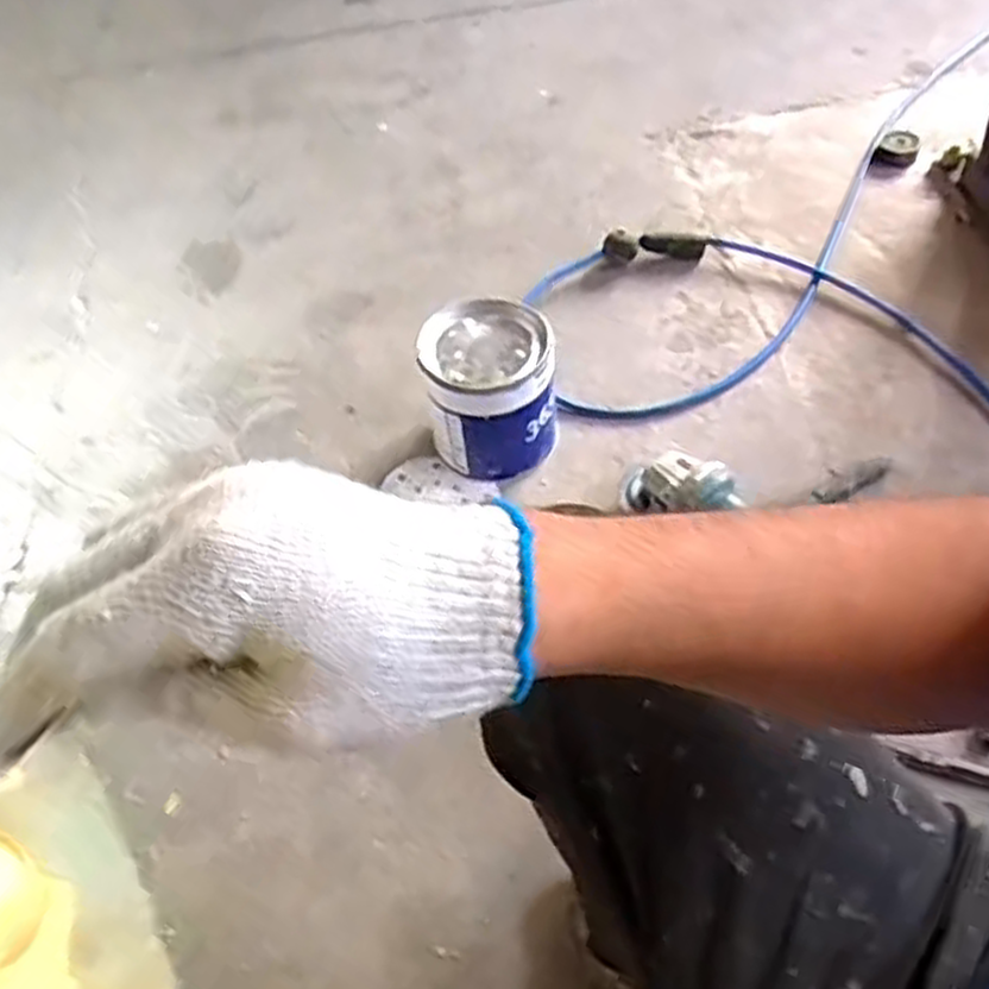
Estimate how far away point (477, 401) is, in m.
1.046
